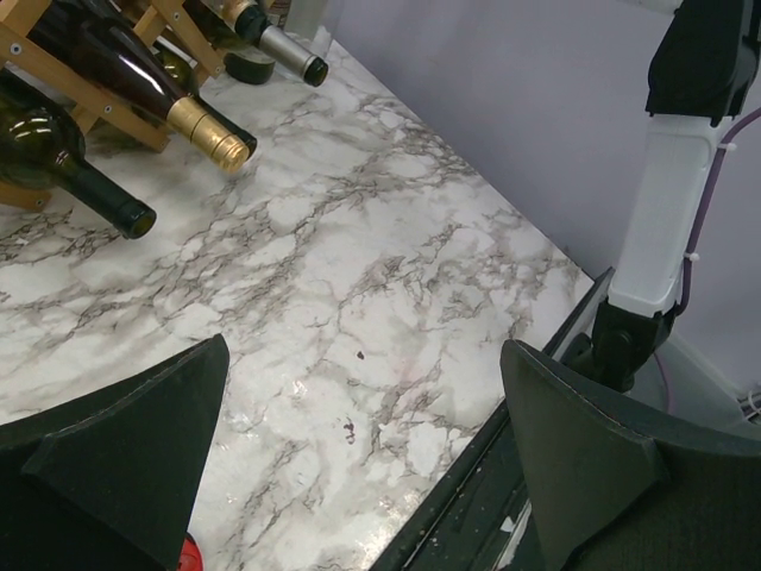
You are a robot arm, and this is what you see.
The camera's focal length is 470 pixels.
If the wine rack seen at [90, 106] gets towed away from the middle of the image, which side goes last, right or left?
right

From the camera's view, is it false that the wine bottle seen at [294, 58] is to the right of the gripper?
yes

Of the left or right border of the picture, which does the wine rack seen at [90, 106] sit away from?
right

